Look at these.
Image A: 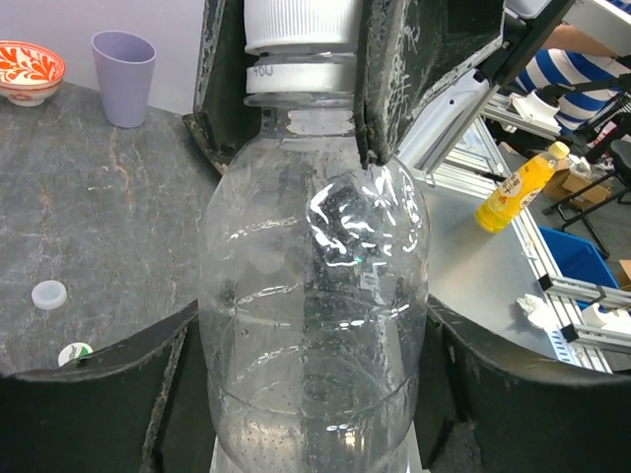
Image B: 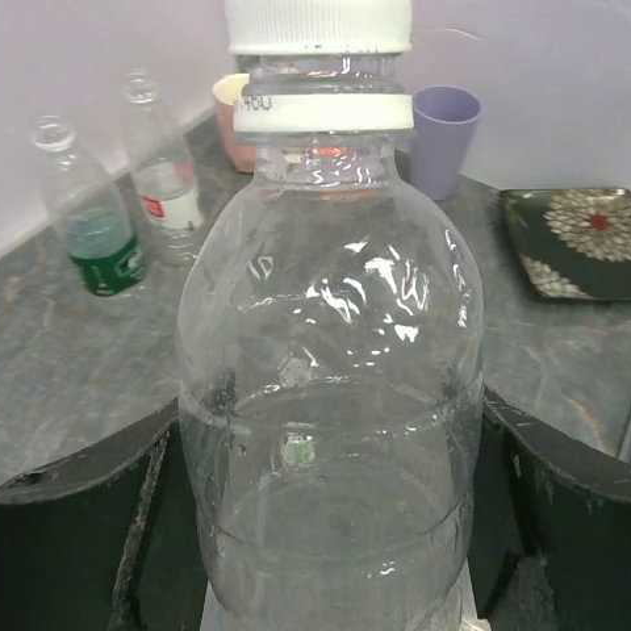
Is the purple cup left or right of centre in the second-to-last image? left
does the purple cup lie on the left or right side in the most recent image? right
